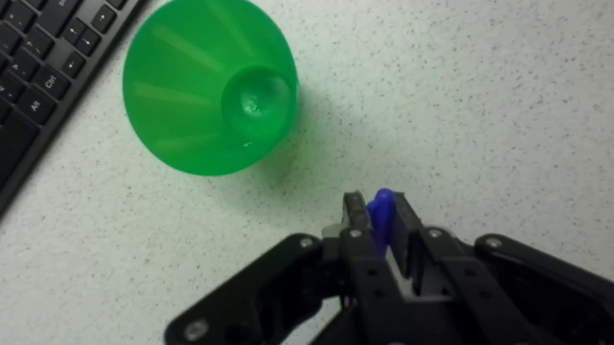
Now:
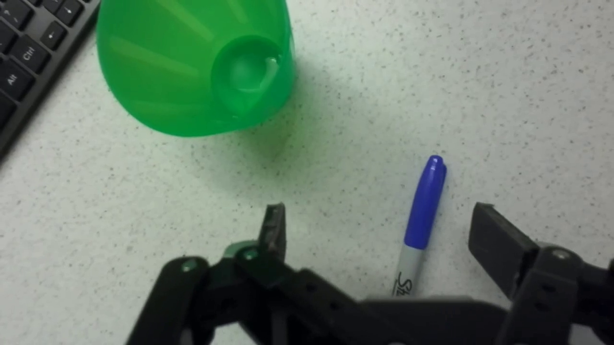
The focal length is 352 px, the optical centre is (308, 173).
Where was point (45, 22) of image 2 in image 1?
[65, 52]
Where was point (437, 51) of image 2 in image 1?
[432, 81]
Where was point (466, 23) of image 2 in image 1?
[459, 56]
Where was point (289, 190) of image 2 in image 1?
[294, 209]
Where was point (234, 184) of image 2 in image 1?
[243, 203]
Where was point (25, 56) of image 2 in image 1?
[47, 84]
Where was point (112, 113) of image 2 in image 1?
[129, 136]
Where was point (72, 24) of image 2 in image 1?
[90, 54]
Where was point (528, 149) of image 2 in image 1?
[516, 172]
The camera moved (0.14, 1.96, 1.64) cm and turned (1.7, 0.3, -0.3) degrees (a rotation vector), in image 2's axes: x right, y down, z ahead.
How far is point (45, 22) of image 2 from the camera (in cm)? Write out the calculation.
In image 1: (65, 52)
Lens distortion: small
Corrected for the turn = (65, 52) rotated by (-1.7, -0.3, 0.3) degrees = (65, 62)
Disparity in y = 62 - 22 = 40 px
Pixels from centre = 62 - 173 = -111 px
Depth = (focal length * move down - pixels from centre * move ahead) / disparity = (352 * 1.96 - (-111) * 1.64) / 40 = (689.92 - (-182.04)) / 40 = 871.96 / 40 = 21.8 cm
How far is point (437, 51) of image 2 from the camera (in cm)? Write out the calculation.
In image 1: (432, 81)
Lens distortion: small
Corrected for the turn = (432, 81) rotated by (-1.7, -0.3, 0.3) degrees = (429, 93)
Disparity in y = 93 - 51 = 42 px
Pixels from centre = 93 - 173 = -80 px
Depth = (focal length * move down - pixels from centre * move ahead) / disparity = (352 * 1.96 - (-80) * 1.64) / 42 = (689.92 - (-131.2)) / 42 = 821.12 / 42 = 19.6 cm
